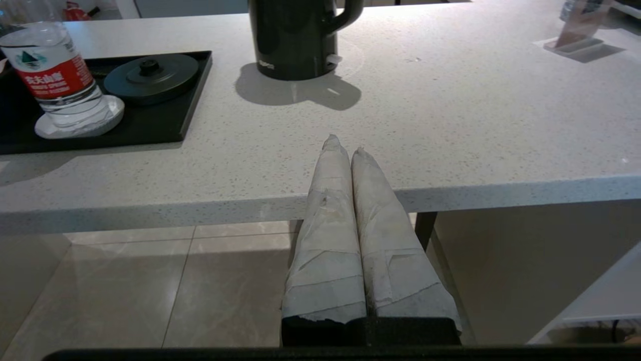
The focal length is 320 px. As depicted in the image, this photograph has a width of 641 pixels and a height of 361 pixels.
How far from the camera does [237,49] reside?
0.55 metres

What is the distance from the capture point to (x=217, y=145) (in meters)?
0.37

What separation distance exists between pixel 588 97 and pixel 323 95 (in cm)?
34.8

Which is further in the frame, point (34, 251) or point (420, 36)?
point (34, 251)

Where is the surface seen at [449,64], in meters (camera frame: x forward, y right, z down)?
(0.480, 0.195, -0.175)

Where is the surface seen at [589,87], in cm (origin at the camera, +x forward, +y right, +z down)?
(42.6, 36.4, -12.5)

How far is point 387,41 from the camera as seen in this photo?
0.54 m

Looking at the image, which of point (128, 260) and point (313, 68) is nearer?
point (313, 68)

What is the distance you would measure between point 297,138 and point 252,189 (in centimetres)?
8.7

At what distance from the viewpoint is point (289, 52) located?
17.33 inches

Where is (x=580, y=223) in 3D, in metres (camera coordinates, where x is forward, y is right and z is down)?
(0.550, 0.454, 0.076)

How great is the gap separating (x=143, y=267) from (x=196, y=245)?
0.19 m

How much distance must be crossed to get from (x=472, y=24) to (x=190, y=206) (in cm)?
58.1

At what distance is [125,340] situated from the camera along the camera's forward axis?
3.211 feet

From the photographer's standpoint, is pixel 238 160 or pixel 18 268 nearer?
pixel 238 160

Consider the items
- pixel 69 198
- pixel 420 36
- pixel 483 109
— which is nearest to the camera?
pixel 69 198

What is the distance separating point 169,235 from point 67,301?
1.230 ft

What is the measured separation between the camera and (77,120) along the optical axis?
36.6 centimetres

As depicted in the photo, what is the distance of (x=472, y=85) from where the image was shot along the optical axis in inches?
17.25

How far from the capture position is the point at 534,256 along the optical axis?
0.66m

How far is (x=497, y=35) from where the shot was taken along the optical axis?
55.0 centimetres

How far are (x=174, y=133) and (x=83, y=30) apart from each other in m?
0.48

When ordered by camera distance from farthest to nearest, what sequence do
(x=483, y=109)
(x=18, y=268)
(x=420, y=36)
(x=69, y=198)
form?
(x=18, y=268)
(x=420, y=36)
(x=483, y=109)
(x=69, y=198)
